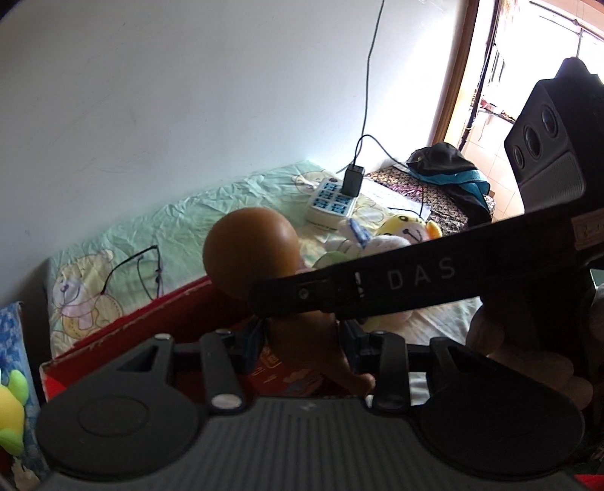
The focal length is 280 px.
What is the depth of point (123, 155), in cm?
45.7
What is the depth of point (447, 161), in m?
1.13
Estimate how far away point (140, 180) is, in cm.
51.7
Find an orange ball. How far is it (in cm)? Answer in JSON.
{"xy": [250, 246], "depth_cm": 13.2}
